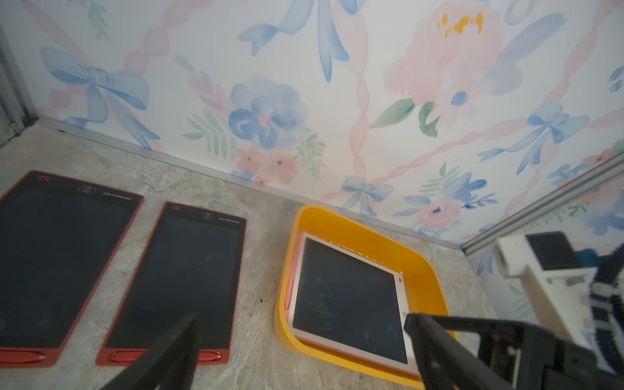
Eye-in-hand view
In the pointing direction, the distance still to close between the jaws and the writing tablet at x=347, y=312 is eight inches.
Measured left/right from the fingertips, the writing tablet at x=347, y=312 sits three inches to the right.
